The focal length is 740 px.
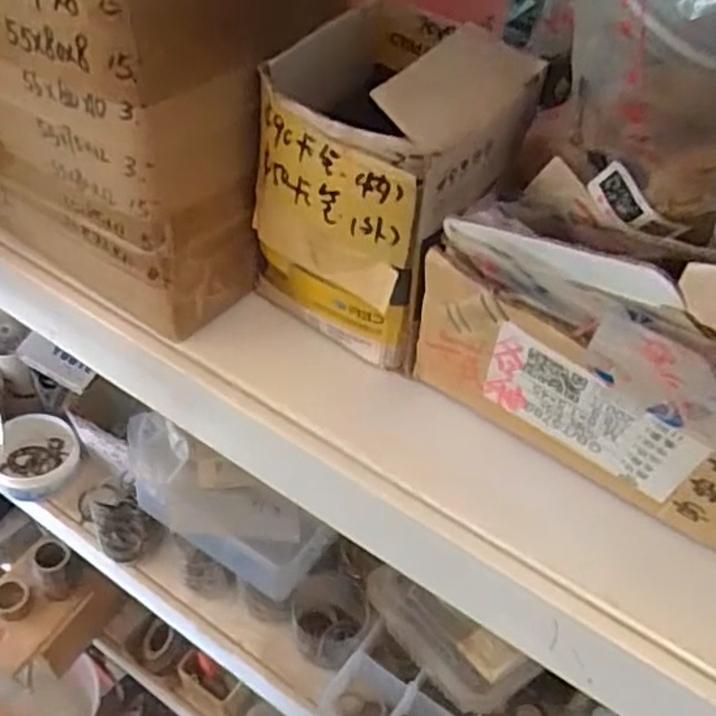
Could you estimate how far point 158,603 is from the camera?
0.674 m

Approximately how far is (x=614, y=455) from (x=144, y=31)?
0.248 m

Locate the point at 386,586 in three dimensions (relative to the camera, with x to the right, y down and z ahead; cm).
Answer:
(2.1, 17.3, 54.4)

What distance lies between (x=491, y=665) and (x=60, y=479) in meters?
0.454

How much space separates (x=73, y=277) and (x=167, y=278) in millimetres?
82

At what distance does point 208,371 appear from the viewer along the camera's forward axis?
1.249 ft

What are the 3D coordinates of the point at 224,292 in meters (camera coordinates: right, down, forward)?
(-0.072, -0.034, 0.398)

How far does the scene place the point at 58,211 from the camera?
377 mm

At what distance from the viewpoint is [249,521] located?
547 mm

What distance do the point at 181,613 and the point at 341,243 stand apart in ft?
1.507

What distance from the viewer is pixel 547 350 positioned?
29.4 centimetres

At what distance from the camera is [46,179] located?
1.191 ft

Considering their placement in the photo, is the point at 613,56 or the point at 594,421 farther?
the point at 594,421

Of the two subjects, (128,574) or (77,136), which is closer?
(77,136)

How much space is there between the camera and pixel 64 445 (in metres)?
0.756

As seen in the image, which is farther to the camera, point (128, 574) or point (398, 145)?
point (128, 574)

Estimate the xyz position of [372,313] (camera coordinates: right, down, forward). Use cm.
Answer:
(0.6, -2.0, 36.6)

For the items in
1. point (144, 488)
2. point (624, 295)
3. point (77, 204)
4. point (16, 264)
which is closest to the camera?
point (624, 295)

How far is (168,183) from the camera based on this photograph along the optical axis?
33.2 cm

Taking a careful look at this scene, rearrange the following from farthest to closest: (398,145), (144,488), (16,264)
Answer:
1. (144,488)
2. (16,264)
3. (398,145)

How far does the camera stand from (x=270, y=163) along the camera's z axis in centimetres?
34.2

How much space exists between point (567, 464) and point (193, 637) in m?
0.451

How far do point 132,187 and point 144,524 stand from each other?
40.8 centimetres
